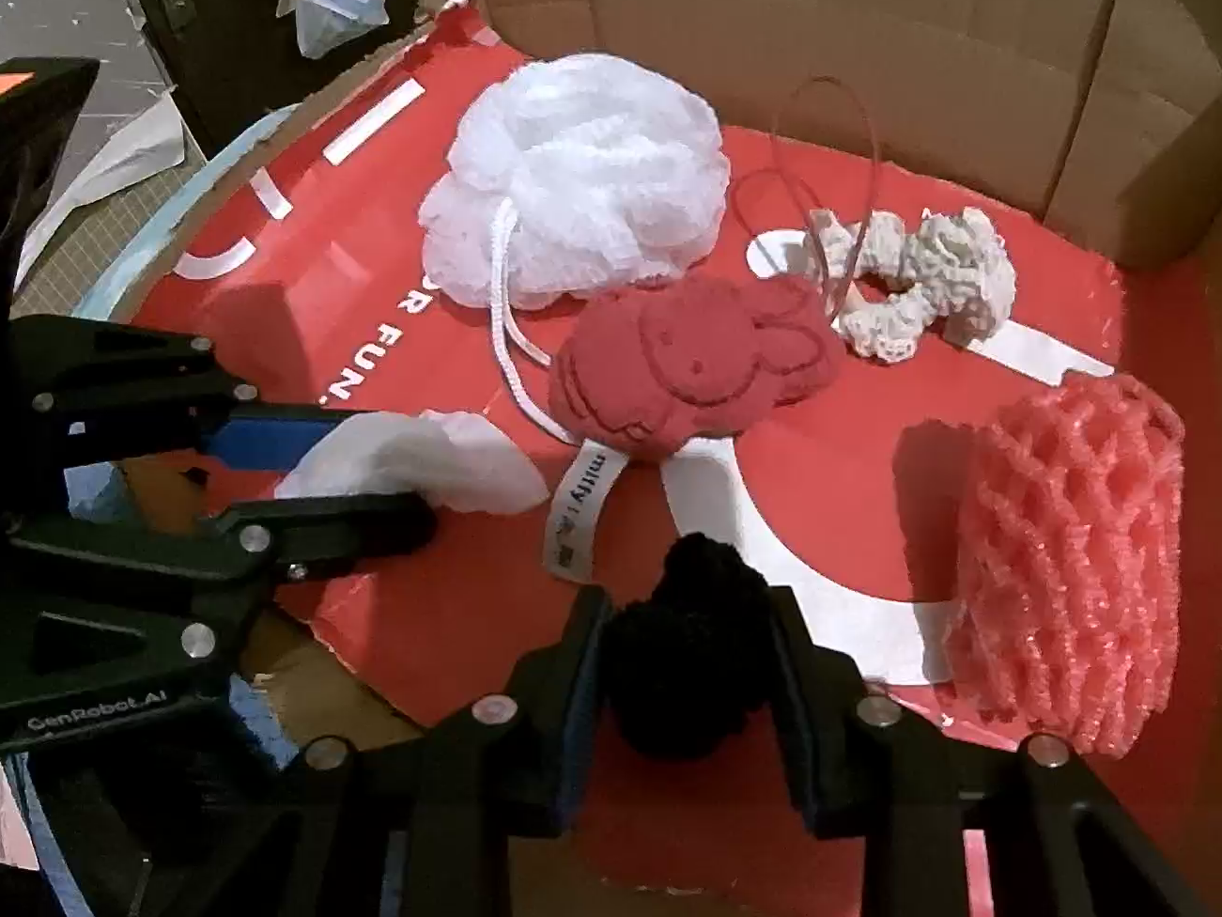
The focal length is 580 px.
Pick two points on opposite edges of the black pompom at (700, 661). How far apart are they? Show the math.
Physical size ≈ 3.0 cm
Opposite edges: (631, 604), (756, 707)
Apparent size = √((756 − 631)² + (707 − 604)²) = 162 px
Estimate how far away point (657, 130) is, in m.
0.135
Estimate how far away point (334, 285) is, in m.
0.193
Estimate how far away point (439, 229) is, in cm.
15.7
